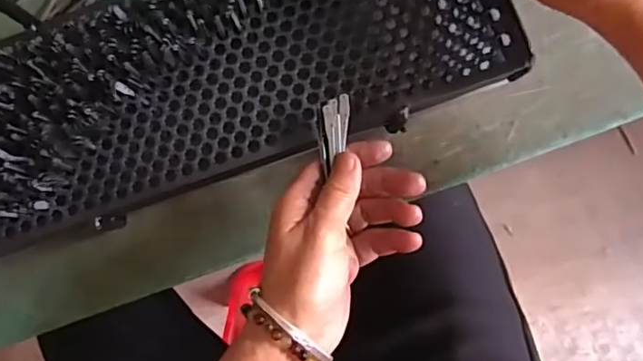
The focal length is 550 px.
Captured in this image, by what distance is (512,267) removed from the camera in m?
1.030

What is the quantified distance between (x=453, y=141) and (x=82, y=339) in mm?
373

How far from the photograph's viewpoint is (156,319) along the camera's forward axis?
20.12 inches

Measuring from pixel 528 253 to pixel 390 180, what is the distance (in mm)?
760

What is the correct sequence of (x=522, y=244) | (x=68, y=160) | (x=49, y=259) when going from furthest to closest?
(x=522, y=244)
(x=49, y=259)
(x=68, y=160)

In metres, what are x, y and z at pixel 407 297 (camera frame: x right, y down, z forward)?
(0.068, 0.096, 0.469)

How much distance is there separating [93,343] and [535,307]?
31.56 inches

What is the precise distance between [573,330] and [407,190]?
83.6cm

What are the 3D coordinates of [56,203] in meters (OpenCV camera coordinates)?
(-0.182, 0.016, 0.352)

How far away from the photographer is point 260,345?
11.22 inches

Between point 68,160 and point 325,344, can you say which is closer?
point 325,344

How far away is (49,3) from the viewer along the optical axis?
1.368 ft

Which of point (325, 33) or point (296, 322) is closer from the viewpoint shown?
point (296, 322)

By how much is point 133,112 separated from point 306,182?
128mm

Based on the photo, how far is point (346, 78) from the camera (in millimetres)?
362

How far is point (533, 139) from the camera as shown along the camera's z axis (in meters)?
0.428

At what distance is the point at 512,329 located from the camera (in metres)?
0.484

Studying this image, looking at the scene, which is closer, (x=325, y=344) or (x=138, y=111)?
(x=325, y=344)

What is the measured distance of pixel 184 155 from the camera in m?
0.353

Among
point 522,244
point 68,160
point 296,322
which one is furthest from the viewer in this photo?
point 522,244

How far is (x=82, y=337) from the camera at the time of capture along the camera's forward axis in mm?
490

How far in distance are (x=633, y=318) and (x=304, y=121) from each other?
0.939 meters

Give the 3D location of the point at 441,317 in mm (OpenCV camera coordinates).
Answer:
(92, 109, 460)
